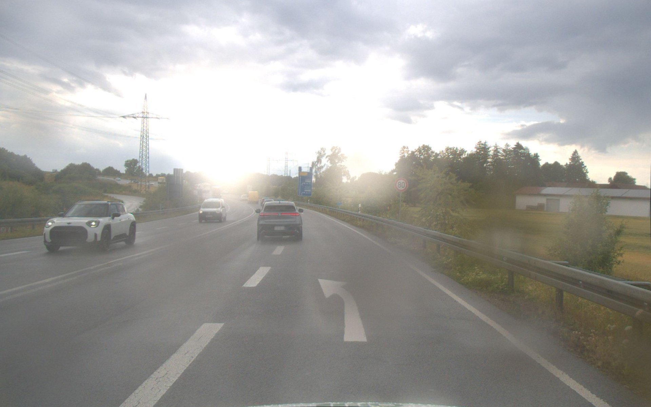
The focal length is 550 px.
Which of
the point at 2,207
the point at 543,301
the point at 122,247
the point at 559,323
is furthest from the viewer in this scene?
the point at 2,207

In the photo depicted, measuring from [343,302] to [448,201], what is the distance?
35652 mm

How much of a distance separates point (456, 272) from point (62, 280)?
7841 millimetres

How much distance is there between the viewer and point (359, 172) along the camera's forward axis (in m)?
24.7

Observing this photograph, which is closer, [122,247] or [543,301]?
[543,301]

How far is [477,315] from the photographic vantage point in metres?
7.31

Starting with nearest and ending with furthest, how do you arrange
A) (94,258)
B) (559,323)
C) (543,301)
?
(559,323) < (543,301) < (94,258)

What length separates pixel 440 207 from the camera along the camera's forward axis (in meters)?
42.5

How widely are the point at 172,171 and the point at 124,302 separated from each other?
66.4 m

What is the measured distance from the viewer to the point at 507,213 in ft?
109

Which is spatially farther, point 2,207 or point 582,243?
point 2,207

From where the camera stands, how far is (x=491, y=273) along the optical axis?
10740mm

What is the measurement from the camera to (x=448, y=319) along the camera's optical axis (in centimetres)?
710

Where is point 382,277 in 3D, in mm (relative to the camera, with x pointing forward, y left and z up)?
(10906, -1030, -1476)

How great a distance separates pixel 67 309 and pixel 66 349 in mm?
2261

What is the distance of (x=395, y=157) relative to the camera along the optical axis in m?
24.4

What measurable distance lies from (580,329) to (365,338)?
2.81 m

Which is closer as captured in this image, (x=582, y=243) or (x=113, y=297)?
(x=113, y=297)

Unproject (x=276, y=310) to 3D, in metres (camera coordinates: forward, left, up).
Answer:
(7.61, 0.75, -1.47)

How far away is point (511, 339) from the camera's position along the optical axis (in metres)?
6.14

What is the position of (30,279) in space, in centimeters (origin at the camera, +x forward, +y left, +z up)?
(1075, 589, -148)

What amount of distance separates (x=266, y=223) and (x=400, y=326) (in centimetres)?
1377

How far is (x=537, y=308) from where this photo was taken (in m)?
7.41
